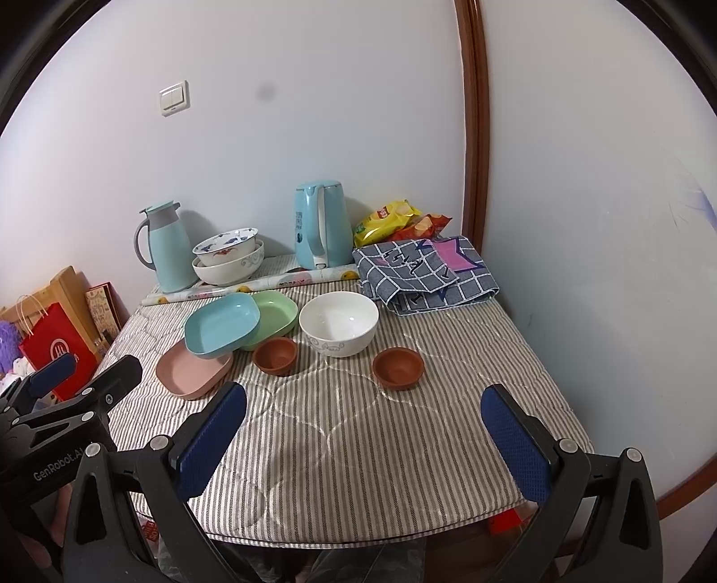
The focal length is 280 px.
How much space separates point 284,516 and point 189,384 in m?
0.270

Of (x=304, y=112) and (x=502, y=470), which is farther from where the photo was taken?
(x=304, y=112)

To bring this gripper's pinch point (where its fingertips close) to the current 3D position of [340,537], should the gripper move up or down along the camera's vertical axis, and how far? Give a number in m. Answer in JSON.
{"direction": "down", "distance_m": 0.206}

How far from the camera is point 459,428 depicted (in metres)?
0.313

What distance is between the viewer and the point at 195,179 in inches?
23.52

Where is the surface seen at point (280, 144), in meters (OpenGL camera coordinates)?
(-0.213, 0.411, -0.596)

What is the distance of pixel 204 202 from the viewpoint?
2.100ft

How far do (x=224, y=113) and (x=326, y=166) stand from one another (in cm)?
32.3

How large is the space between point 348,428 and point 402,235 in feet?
1.514

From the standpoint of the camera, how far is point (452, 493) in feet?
0.803

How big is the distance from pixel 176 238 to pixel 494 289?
75.8cm

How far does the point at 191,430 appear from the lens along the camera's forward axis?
70 millimetres

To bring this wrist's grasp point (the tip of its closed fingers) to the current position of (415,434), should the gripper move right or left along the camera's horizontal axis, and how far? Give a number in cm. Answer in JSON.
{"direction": "right", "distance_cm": 6.2}

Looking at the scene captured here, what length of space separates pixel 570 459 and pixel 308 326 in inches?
15.48

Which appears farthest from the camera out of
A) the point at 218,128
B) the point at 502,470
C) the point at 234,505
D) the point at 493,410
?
the point at 218,128

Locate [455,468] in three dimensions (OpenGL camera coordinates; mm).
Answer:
(107, -191, -269)

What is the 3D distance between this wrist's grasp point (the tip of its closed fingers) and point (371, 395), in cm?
25.1

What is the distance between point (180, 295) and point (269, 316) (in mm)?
281

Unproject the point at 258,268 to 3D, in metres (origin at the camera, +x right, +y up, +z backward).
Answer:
(-0.280, 0.096, -0.688)

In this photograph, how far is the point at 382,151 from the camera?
0.645 meters

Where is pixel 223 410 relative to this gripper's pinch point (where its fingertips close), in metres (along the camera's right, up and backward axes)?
(-0.052, -0.002, 0.043)

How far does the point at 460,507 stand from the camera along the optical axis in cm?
23.0

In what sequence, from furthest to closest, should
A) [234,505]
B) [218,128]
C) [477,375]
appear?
[218,128], [477,375], [234,505]

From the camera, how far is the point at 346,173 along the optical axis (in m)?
0.667

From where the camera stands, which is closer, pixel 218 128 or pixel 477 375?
pixel 477 375

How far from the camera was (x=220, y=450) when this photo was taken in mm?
80

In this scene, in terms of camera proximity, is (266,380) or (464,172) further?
(464,172)
